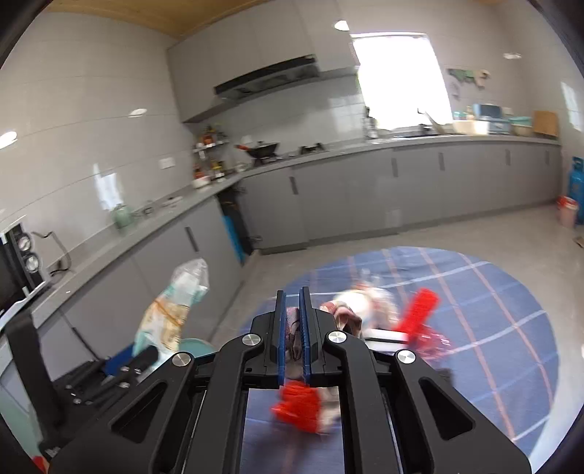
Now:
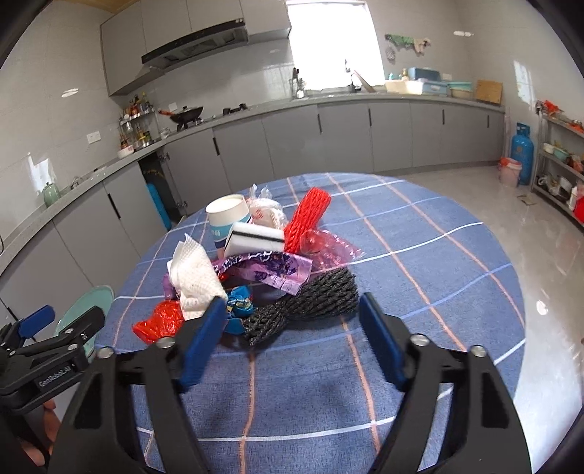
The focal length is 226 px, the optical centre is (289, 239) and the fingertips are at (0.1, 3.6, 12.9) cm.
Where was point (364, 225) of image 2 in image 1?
[456, 314]
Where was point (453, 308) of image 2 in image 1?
[509, 393]
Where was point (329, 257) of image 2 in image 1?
[431, 347]
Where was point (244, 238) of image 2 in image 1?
[378, 343]
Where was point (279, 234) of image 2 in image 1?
[400, 336]
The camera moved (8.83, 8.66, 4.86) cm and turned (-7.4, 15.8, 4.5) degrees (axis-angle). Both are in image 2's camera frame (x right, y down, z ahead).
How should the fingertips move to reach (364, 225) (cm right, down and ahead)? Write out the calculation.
Match in image 1: (456, 314)
Lens distortion: too large to triangulate
Depth by eye ≈ 32.2 cm
Right of the camera ≈ 11.2 cm
Down from the camera ≈ -2.1 cm
From the fingertips = (right, down, depth) − fingertips = (11.2, -2.1, 32.2) − (0.1, 3.6, 12.9) = (11.1, -5.7, 19.3) cm
Is that point where the fingertips would close? no
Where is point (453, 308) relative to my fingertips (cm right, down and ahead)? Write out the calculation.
Match in image 1: (509, 393)
Lens distortion: too large to triangulate
Depth by eye ≈ 16.7 cm
Right of the camera ≈ 15.9 cm
Down from the camera ≈ 6.7 cm
From the fingertips = (right, down, depth) − fingertips = (15.9, 6.7, 16.7) − (0.1, 3.6, 12.9) = (15.8, 3.1, 3.8) cm
Is that point where the fingertips would close? no
